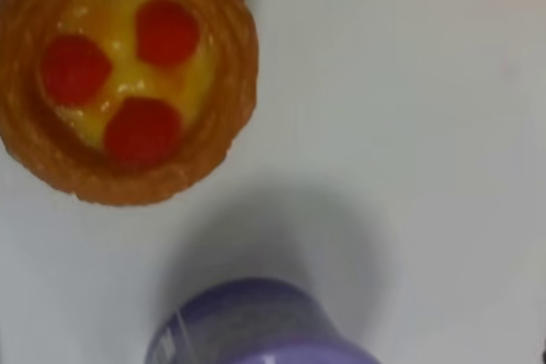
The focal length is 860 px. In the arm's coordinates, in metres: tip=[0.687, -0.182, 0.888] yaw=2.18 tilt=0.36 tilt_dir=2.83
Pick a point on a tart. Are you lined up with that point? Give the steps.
Tart: pixel (118, 66)
Going straight down, the gripper lands at: (127, 136)
Gap right in the image: about -0.002 m
Gap up in the image: about 0.017 m
Image right, in the arm's axes = (cos(yaw), sin(yaw)) = (cos(2.18), sin(2.18)) = (-0.572, 0.820)
Image up, in the arm's axes = (-sin(yaw), cos(yaw)) = (-0.820, -0.572)
Move = gap right * image right + gap up * image up = -0.002 * (-0.572, 0.820) + 0.017 * (-0.820, -0.572) = (-0.013, -0.011) m
Target = tip + move = (0.687, -0.182) + (-0.013, -0.011) = (0.674, -0.193) m
Length of the move = sqrt((-0.013)^2 + (-0.011)^2) = 0.017 m
Lined up (within 0.02 m)? 0.017 < 0.02, so yes
